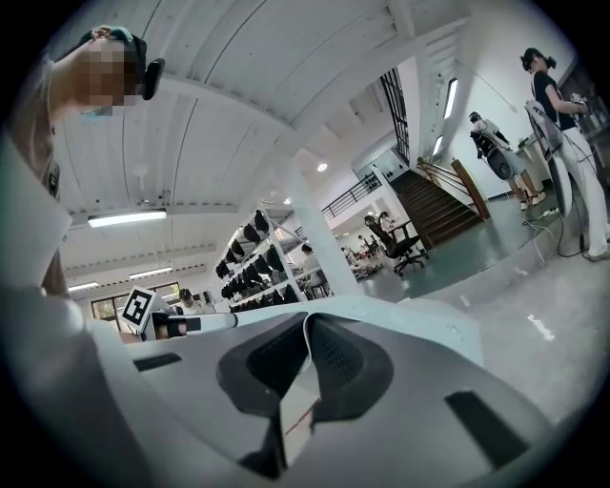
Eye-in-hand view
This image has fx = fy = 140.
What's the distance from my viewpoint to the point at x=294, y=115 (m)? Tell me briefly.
Approximately 1.60 meters.
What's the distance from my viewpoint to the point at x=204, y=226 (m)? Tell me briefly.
Approximately 3.02 meters.
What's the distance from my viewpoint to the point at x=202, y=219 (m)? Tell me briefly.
Approximately 2.77 meters.
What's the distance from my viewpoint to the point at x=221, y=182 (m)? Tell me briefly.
Approximately 2.15 meters.
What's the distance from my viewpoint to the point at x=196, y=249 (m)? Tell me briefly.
Approximately 3.70 meters.
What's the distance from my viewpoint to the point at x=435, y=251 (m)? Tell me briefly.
Approximately 2.16 meters.
